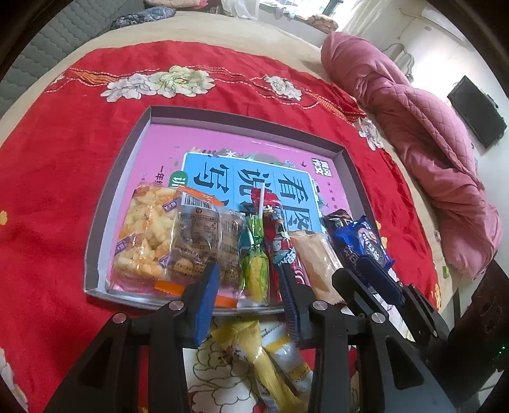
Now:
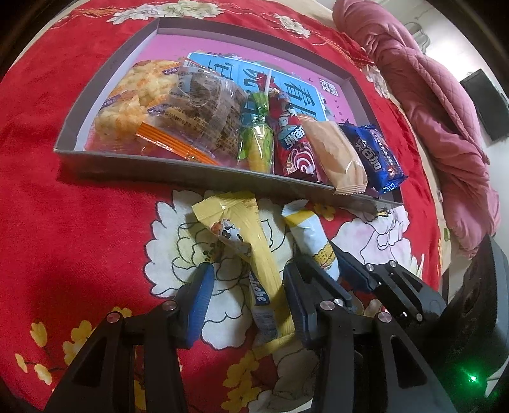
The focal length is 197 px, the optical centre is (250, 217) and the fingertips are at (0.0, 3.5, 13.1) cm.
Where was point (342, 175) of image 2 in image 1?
[327, 293]
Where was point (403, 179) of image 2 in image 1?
[391, 264]
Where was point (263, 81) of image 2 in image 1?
[258, 196]
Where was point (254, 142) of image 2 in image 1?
[252, 274]
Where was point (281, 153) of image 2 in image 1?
[276, 276]
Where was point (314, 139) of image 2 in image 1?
[305, 259]
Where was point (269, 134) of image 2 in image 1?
[264, 263]
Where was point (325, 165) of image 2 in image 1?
[314, 284]
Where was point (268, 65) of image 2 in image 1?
[262, 157]
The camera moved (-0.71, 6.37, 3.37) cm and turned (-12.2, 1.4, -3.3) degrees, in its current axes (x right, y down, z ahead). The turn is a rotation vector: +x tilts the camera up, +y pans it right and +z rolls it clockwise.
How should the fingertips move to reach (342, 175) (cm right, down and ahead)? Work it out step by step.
Same point in image 1: (327, 293)
Lens distortion: too large to triangulate
Depth ≈ 12.5 cm
Right of the camera ≈ 6.4 cm
Down from the camera ≈ -3.0 cm
From the fingertips = (right, down, depth) - fingertips = (6.4, -3.0, 12.5) - (0.0, 3.5, 13.1) = (6.4, -6.5, -0.6) cm
Between the fingers? no
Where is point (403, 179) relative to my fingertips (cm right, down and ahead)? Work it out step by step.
Same point in image 1: (391, 264)
Lens distortion: too large to triangulate
Depth ≈ 15.1 cm
Right of the camera ≈ 15.3 cm
Down from the camera ≈ -3.8 cm
From the fingertips = (right, down, depth) - fingertips = (15.3, -3.8, 15.1) - (0.0, 3.5, 13.1) = (15.3, -7.3, 2.0) cm
Between the fingers? no
